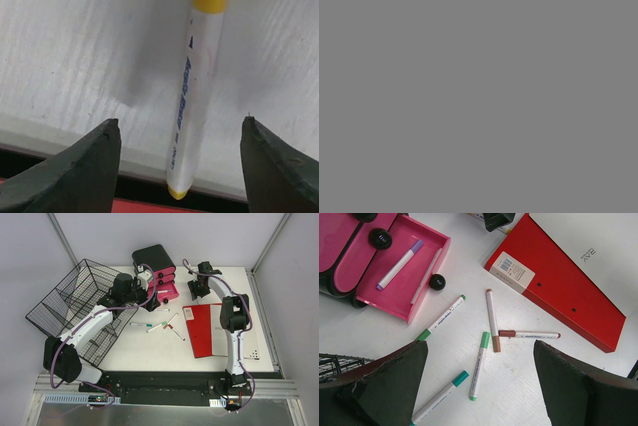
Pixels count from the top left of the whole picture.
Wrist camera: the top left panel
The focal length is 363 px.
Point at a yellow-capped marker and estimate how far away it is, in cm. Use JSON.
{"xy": [201, 44], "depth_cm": 14.4}
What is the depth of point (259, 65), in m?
0.153
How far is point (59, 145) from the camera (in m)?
0.174
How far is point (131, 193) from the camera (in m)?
0.172
